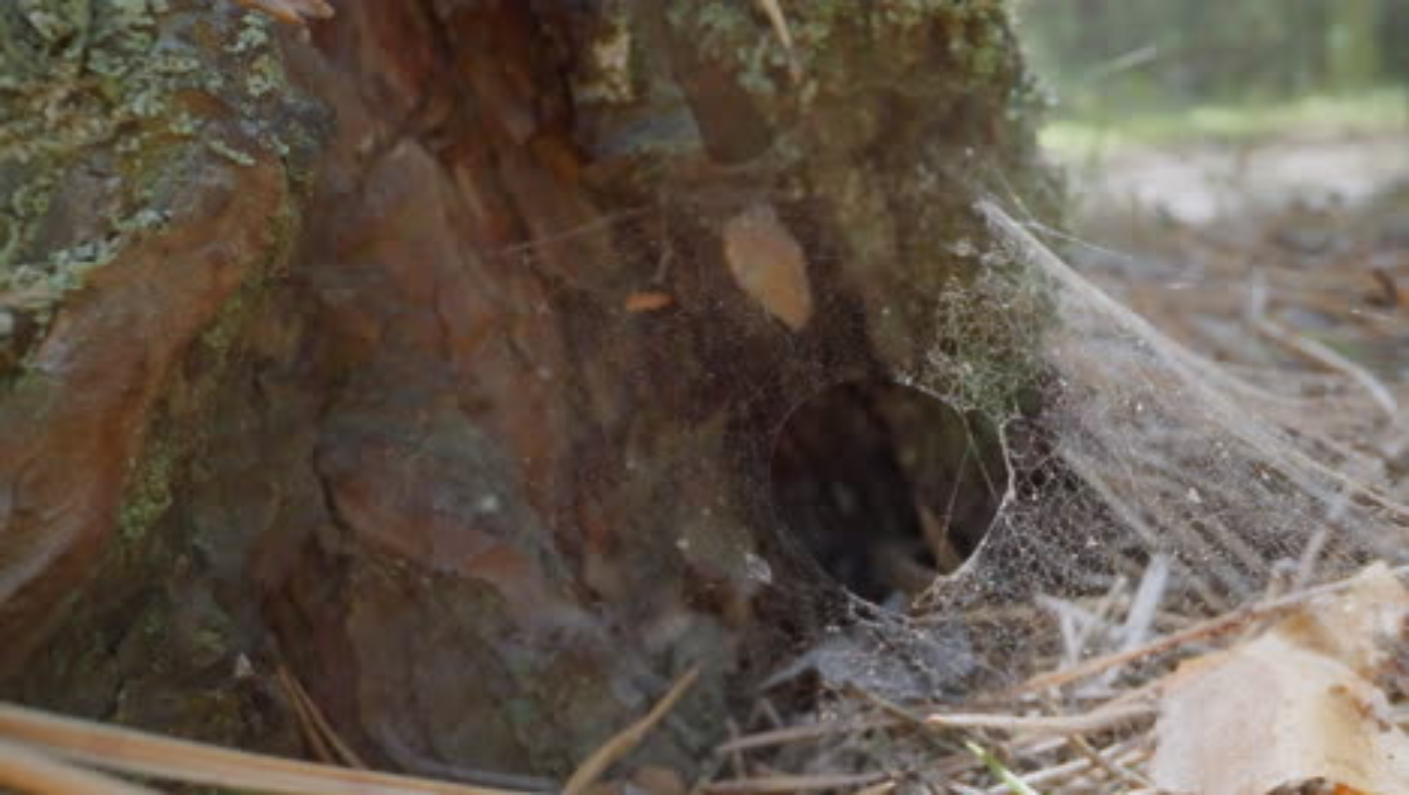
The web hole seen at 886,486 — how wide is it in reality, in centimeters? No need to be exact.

3cm.

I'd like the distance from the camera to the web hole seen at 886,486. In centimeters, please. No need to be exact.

22cm.

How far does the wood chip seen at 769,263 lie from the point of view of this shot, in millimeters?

190mm.

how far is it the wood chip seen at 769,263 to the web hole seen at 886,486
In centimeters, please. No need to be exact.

4cm.

